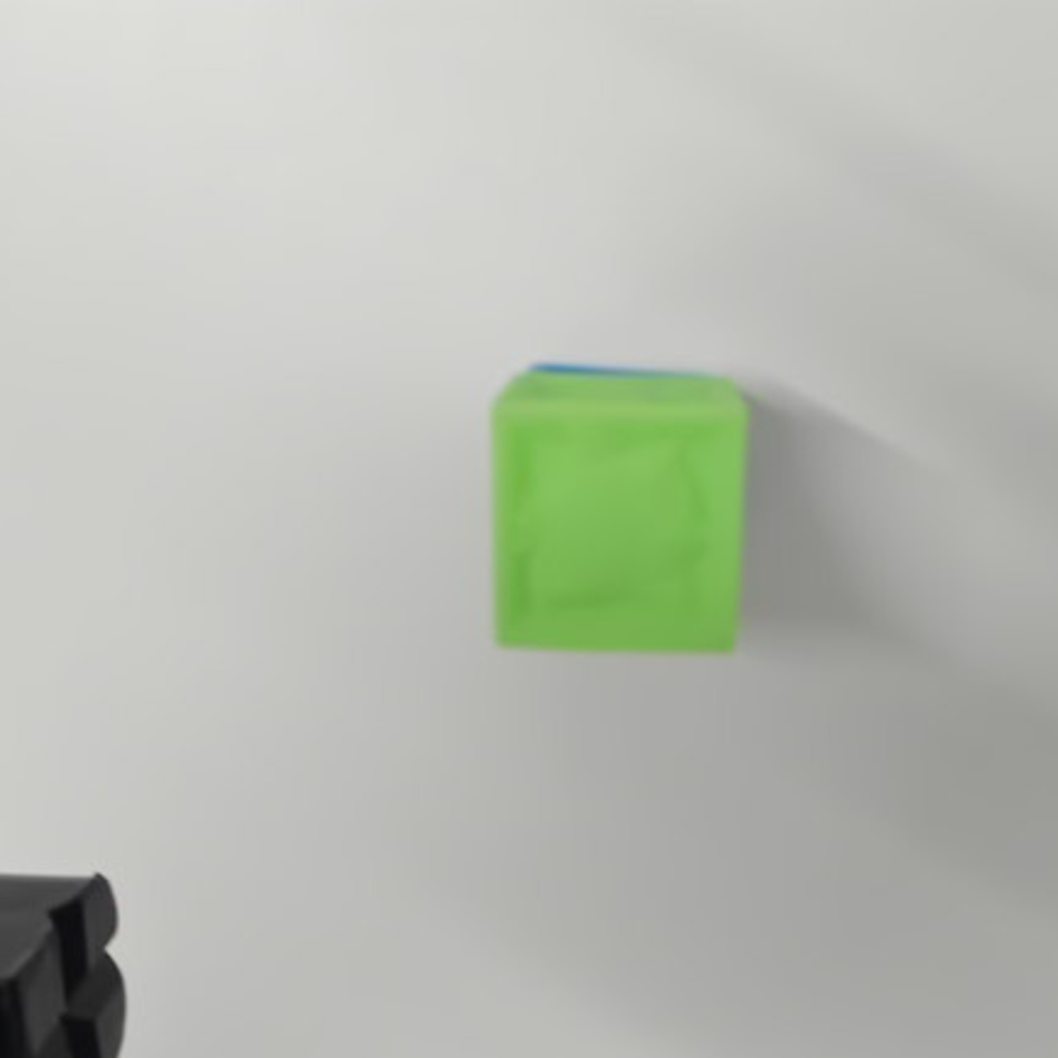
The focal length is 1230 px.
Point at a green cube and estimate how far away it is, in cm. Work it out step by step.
Location: (619, 463)
Edges: (497, 508), (741, 508)
Size in pixels = 741 - 497 = 244 px
Physical size: about 5.2 cm
Depth = focal length * physical size / size in pixels = 1230 * 5.2 / 244 = 26.2 cm
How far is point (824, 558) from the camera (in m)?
0.369
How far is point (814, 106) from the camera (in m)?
0.335
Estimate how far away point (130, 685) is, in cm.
38.0
